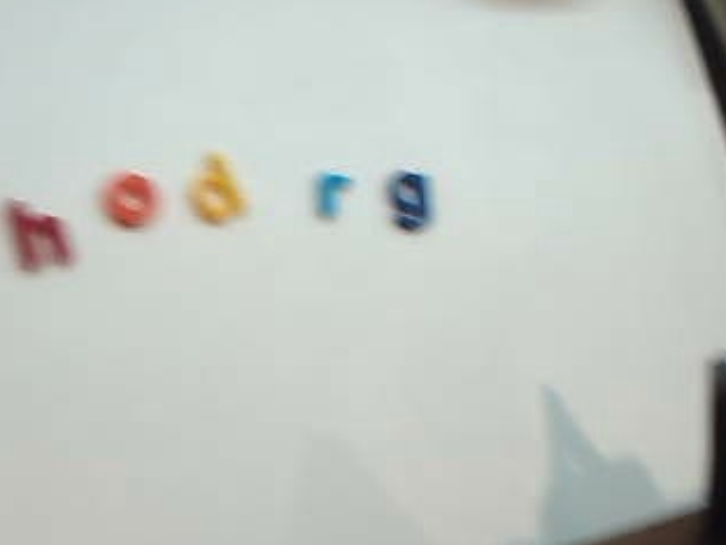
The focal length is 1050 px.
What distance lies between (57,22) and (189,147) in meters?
0.082

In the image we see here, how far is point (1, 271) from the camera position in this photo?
44.9 centimetres

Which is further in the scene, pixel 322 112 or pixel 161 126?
pixel 322 112

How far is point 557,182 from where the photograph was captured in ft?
2.061

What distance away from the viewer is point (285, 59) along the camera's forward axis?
0.559m

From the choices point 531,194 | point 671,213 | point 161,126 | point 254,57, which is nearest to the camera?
point 161,126

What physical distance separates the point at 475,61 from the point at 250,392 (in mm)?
255

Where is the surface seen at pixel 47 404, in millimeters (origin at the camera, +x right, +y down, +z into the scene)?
(-132, 55, 440)

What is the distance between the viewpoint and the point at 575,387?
0.586m

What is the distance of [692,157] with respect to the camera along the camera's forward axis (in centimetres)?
69.6

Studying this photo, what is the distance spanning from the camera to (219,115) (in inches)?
20.78

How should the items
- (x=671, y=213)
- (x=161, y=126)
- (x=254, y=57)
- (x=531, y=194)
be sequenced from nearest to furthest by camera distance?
(x=161, y=126) → (x=254, y=57) → (x=531, y=194) → (x=671, y=213)

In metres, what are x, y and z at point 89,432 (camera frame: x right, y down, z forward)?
(-0.116, 0.068, 0.445)

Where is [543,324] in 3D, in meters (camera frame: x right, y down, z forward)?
(0.101, 0.029, 0.589)

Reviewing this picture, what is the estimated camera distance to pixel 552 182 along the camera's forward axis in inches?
24.65

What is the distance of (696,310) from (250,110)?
1.006 feet

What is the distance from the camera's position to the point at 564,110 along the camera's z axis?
65.0 cm

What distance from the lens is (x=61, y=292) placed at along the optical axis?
45.9cm

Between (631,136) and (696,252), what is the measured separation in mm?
84

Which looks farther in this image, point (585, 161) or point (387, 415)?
point (585, 161)

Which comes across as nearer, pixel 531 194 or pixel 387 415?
pixel 387 415

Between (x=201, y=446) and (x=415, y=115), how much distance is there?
0.751 ft

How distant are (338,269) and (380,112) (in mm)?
99
